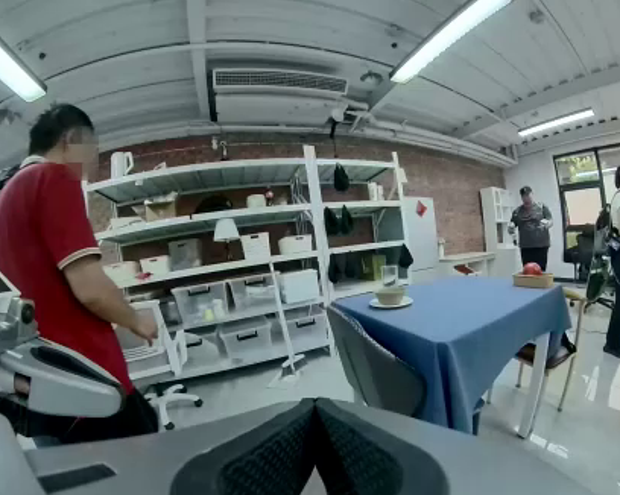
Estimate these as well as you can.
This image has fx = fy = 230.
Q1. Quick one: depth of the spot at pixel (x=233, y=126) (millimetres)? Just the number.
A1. 2401

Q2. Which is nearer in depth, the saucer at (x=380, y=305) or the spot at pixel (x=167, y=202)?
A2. saucer at (x=380, y=305)

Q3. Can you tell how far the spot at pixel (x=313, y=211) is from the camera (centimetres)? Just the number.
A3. 205.0

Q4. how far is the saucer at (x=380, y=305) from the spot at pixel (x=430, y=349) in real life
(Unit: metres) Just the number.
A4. 0.329

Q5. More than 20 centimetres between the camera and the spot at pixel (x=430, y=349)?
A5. yes

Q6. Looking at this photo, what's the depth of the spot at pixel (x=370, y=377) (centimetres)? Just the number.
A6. 53.0

